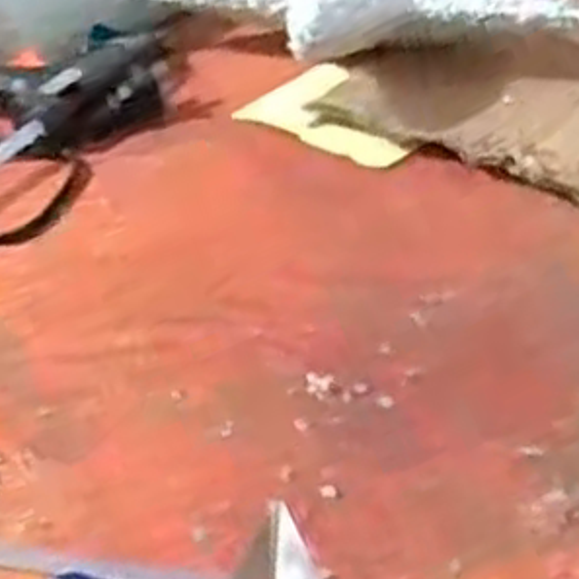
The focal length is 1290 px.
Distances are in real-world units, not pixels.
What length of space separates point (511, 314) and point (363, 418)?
8.9 cm

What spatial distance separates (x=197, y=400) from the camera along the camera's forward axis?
501 millimetres

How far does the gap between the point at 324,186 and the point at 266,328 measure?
0.365 ft

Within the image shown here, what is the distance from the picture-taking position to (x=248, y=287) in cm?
55.8

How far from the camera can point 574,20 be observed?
2.189ft

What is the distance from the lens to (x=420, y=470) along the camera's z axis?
1.555ft

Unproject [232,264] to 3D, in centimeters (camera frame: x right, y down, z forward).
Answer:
(-2.5, -1.1, 57.2)

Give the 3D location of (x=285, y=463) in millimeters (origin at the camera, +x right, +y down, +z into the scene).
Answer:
(-2, 64, 473)

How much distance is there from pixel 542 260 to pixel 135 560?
0.23 m

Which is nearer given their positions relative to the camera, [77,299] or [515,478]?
[515,478]

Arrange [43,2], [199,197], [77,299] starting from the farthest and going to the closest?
[43,2] > [199,197] > [77,299]

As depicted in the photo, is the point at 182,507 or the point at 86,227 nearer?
the point at 182,507

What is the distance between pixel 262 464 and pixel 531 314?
141mm

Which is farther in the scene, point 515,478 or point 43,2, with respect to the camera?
point 43,2

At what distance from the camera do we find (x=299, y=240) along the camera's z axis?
1.922ft

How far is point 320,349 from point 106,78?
0.23 metres

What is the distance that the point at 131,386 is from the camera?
0.51 metres

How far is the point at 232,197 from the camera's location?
612 millimetres

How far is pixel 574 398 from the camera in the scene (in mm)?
502

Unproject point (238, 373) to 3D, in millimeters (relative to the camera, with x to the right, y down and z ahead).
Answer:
(-20, 34, 515)

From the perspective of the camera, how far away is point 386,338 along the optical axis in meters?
0.53

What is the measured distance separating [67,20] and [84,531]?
35.8cm

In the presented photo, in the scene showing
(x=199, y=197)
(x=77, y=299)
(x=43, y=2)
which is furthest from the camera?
(x=43, y=2)
